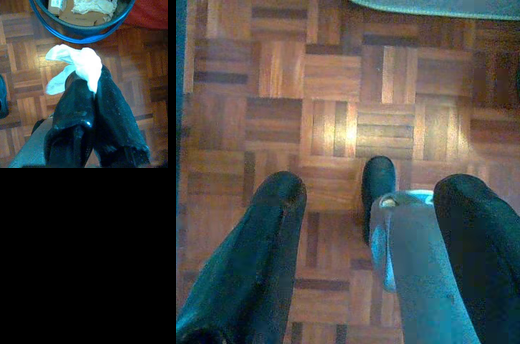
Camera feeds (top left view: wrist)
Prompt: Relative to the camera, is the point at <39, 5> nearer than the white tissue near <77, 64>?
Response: No.

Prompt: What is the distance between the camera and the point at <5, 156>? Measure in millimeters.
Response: 654mm.

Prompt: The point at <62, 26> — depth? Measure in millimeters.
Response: 412mm.

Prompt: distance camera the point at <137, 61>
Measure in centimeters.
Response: 65.4cm.

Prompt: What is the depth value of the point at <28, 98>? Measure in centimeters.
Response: 63.9cm.

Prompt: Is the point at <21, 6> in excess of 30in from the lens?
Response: No.

